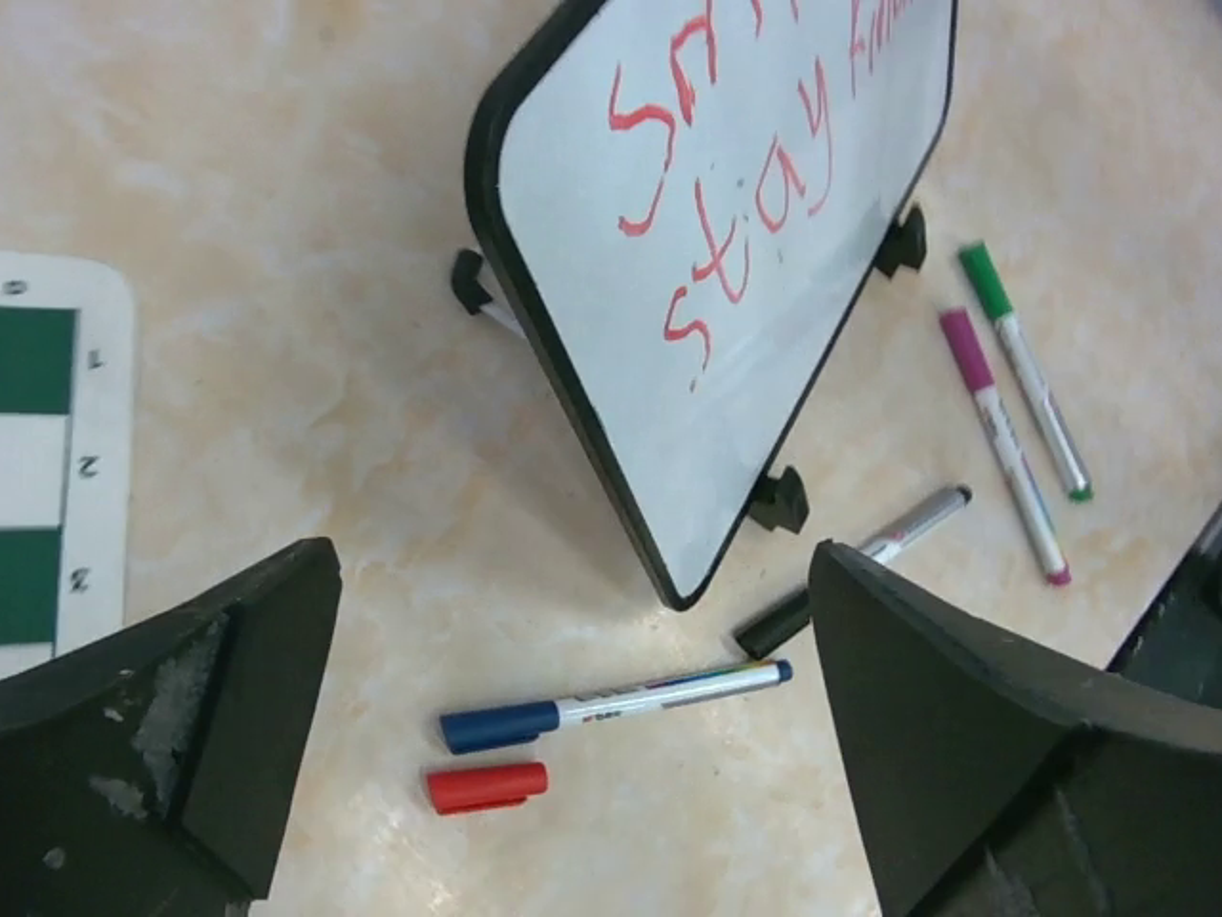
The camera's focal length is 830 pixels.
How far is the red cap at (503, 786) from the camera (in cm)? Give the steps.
Actual size ≈ 4.1 cm
Opposite edges: (429, 795), (547, 782)
Apparent size = √((547 − 429)² + (795 − 782)²) = 119 px
Distance = focal length × actual size / apparent size = 830 × 4.1 / 119 = 28.6 cm
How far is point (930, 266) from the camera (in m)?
0.416
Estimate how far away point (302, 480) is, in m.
0.292
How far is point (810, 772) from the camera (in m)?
0.330
